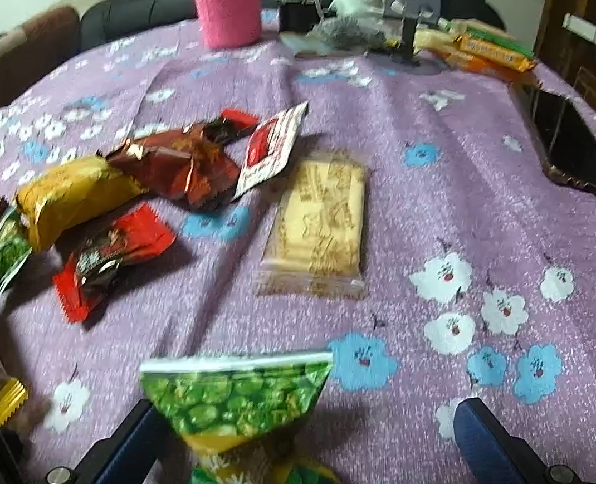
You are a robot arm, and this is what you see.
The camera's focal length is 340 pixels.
**Question:** Distance from the black phone located at <576, 150> to the green pea snack bag located at <247, 423>, in mm? Format: JSON
**Answer:** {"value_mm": 291}

**Question:** Tell me if the black phone located at <576, 150> is farther away than the green pea snack bag located at <247, 423>. Format: JSON
**Answer:** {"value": true}

**Question:** What is the distance between the camera and the spot at pixel <323, 105>, in mm? Format: JSON
**Answer:** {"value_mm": 239}

**Question:** At what distance from the camera does the spot at pixel <82, 179> appear, in mm? Format: JSON
**Answer:** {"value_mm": 155}

**Question:** what is distance of the spot at pixel <198, 201> to the camera
(Unit: mm) Format: JSON
**Answer:** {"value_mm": 158}

